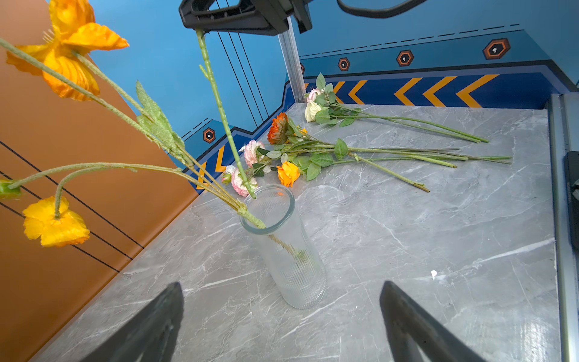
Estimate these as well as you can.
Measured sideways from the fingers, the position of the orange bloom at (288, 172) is 2.1 cm right.
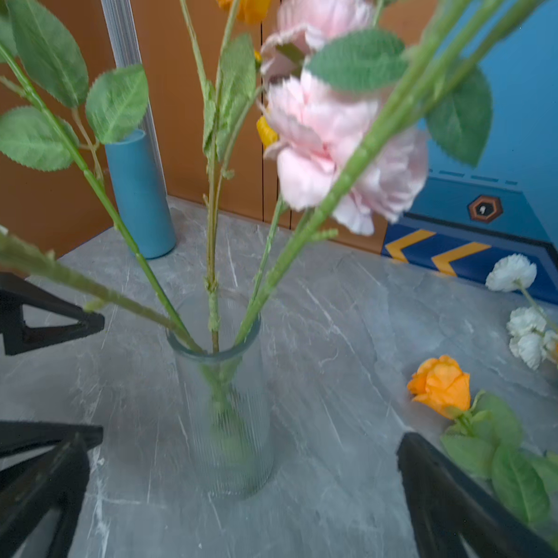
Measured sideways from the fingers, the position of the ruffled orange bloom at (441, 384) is 22.5 cm right.
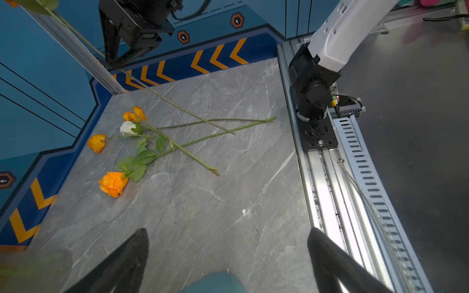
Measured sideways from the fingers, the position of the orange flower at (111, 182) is 29.2 cm left.
